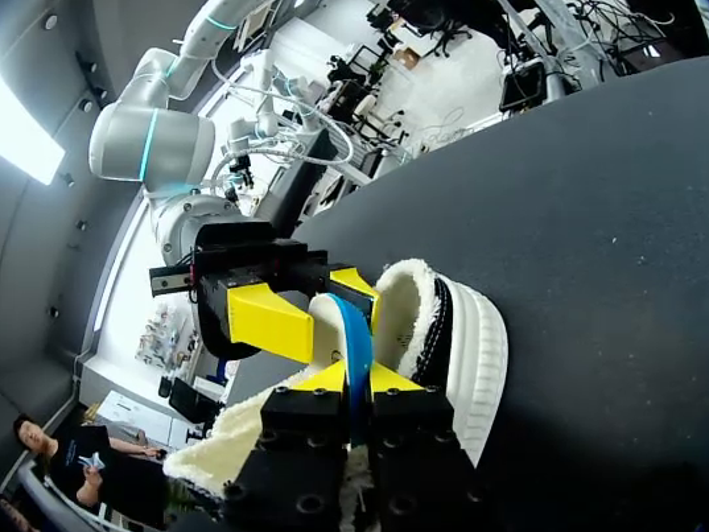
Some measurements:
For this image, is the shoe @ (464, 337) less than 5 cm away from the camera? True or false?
false

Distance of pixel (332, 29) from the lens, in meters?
4.183 m

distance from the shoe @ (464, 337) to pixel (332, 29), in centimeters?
636.7 cm

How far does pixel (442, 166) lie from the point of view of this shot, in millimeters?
236 mm

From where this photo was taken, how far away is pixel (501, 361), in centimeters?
11.0 cm

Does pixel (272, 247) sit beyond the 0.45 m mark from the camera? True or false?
false

